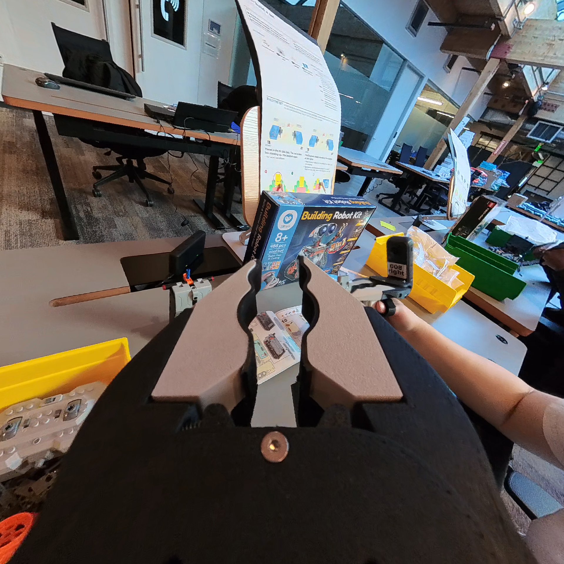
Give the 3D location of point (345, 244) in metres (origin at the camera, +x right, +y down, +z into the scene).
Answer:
(0.171, -0.101, 0.639)

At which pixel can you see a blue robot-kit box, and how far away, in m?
(311, 235), 0.528 m

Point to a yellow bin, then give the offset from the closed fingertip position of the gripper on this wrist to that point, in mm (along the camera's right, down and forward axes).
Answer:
(427, 290), offset (435, 38, 554)

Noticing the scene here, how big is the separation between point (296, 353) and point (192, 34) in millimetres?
4819

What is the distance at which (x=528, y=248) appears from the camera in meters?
1.306

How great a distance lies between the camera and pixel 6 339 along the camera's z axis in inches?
13.17

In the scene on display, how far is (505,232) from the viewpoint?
1458mm

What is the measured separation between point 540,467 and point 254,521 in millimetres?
2080

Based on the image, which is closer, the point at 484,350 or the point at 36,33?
the point at 484,350

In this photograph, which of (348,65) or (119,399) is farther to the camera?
(348,65)

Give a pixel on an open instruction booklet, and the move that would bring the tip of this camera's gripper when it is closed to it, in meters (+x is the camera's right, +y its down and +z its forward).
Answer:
[274,335], offset (-0.013, 0.118, 0.303)

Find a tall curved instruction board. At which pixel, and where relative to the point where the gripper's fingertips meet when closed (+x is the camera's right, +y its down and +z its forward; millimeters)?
(299, 107), offset (38, -368, 364)

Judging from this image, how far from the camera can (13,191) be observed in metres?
1.709

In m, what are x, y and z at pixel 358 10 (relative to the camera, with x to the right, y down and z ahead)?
(1.245, -4.422, 3.849)

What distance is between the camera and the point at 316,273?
4.56 inches

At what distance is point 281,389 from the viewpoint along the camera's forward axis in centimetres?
39.6

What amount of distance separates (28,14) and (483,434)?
4.853 meters

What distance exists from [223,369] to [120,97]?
2170mm

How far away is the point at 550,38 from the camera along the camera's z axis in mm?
4079

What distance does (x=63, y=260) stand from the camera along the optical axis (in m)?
0.468

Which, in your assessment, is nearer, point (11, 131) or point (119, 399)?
point (119, 399)

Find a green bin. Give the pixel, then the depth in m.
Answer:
(488,274), 0.871 m
